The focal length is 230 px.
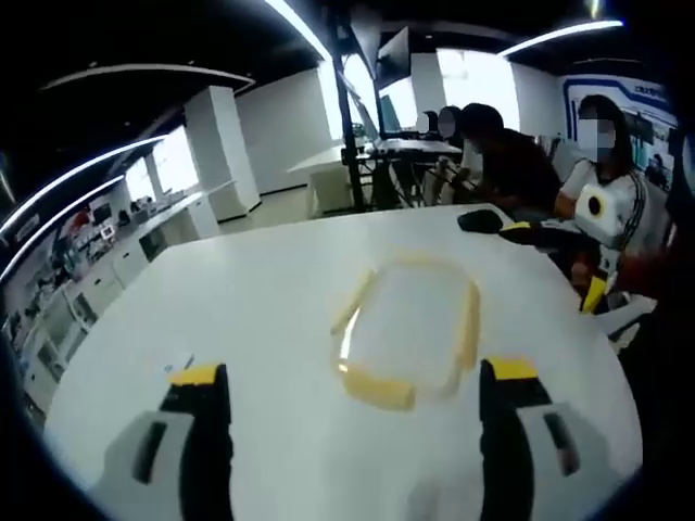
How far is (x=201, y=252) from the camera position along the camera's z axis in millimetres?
595

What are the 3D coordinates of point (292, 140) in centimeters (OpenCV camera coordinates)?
(-122.5, -249.3, 419.5)

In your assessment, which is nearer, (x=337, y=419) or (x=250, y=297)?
(x=337, y=419)

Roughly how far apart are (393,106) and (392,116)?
66 millimetres

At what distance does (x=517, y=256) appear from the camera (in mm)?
310

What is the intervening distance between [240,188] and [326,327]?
417.5 cm

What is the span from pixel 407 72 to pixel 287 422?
1.41 m

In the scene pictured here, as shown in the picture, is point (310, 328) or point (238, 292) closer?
point (310, 328)

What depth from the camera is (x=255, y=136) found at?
4098mm

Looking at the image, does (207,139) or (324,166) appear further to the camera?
(207,139)

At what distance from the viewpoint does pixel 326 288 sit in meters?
0.34

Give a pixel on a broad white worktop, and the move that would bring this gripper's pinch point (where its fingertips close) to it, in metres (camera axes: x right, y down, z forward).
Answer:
(250,315), offset (-0.150, 0.033, 0.191)

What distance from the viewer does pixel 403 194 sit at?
6.255ft

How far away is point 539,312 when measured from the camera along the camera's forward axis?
0.21m

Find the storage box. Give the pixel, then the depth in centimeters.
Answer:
(407,339), 23.5 centimeters

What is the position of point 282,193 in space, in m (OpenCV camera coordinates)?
(-1.436, -1.391, 4.505)

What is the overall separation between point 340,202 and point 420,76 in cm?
332.8

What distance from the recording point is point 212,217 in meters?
2.55

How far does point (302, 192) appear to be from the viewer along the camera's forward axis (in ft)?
13.72
